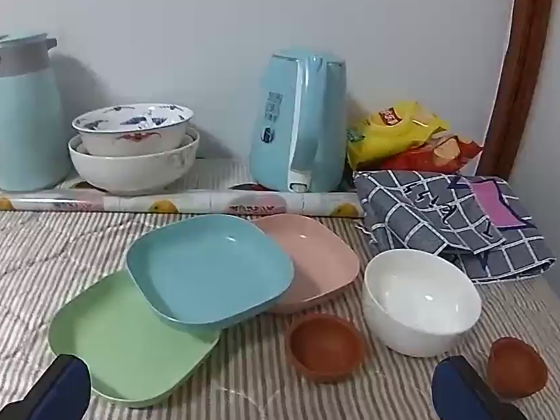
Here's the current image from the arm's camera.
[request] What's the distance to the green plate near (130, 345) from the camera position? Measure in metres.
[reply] 0.353 metres.
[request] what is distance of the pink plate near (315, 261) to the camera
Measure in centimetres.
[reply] 48.0 centimetres.
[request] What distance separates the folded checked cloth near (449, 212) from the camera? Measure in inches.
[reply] 20.5 inches.
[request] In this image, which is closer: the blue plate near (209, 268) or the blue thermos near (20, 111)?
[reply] The blue plate.
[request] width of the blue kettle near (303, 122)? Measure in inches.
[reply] 5.1 inches.
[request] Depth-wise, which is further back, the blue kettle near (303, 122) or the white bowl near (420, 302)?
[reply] The blue kettle.
